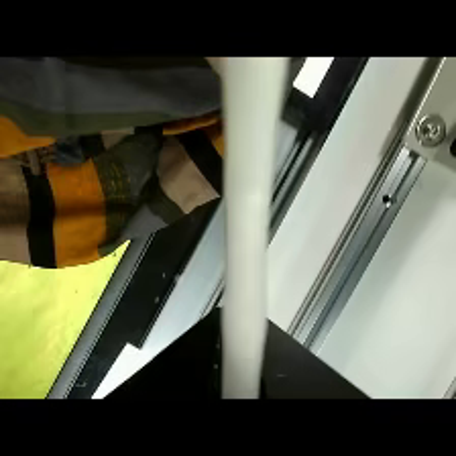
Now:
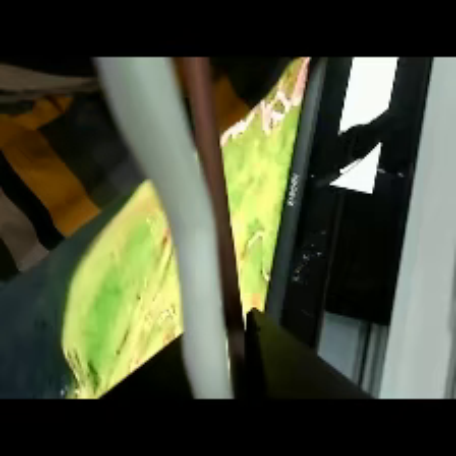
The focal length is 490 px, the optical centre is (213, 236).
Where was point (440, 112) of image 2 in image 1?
out of view
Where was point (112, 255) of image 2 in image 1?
out of view
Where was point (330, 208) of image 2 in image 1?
out of view
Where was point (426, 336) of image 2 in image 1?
[345, 148]
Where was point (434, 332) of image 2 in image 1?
[353, 147]
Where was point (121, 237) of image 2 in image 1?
out of view
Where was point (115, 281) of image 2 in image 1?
out of view
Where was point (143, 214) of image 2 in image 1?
out of view
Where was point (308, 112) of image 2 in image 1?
out of view
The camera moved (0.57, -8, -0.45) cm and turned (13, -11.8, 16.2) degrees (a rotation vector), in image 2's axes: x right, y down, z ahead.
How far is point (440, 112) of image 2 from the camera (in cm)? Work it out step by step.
Same point in image 1: out of view, so can't triangulate
Estimated depth: about 31.2 cm
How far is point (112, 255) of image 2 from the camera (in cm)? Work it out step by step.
Same point in image 1: out of view, so can't triangulate
Estimated depth: about 33.0 cm
